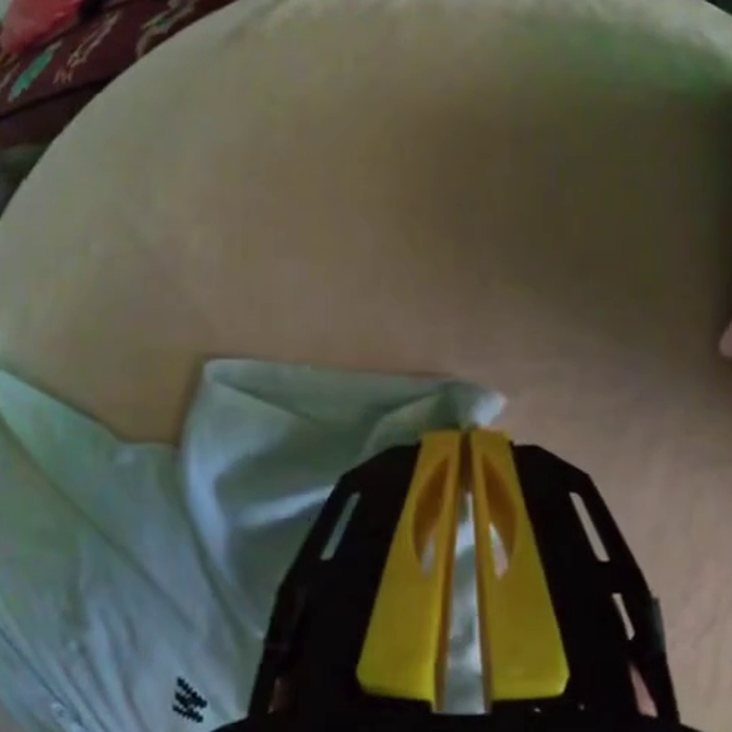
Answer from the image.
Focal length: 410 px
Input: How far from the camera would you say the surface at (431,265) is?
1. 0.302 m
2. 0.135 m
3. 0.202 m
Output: 3. 0.202 m
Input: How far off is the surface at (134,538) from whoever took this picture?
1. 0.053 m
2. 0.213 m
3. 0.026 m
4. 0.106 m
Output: 2. 0.213 m
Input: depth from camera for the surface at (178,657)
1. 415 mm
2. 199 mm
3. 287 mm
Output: 2. 199 mm
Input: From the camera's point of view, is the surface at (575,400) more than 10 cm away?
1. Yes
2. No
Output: 1. Yes
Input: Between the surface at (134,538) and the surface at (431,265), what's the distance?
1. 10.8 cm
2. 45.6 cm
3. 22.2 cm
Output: 3. 22.2 cm
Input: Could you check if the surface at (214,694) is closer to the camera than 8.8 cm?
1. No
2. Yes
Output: 1. No
